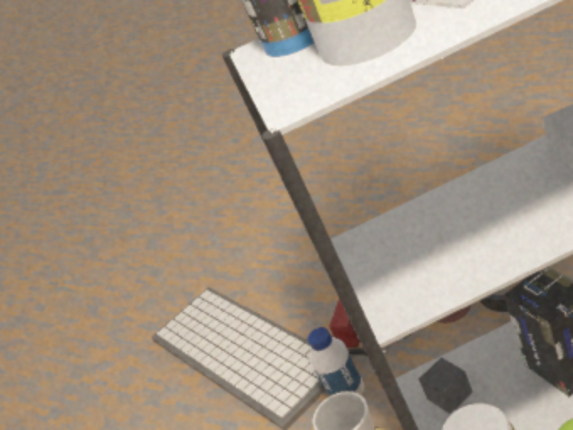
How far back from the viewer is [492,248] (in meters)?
0.817

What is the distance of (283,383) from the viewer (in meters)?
1.132

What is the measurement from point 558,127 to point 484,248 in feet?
0.550

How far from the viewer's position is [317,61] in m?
0.713

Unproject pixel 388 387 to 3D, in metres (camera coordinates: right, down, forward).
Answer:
(0.102, 0.171, 0.794)

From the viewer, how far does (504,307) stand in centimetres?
109.0

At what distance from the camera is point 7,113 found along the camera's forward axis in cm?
253.5

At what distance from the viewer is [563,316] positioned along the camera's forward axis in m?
0.876

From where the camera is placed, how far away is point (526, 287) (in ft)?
3.037

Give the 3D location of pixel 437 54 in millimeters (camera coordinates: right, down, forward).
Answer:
(119, -126, 640)

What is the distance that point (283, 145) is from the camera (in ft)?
2.108

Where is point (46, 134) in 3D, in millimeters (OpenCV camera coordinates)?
(-651, -218, 2283)

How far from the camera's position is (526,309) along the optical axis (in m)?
0.900
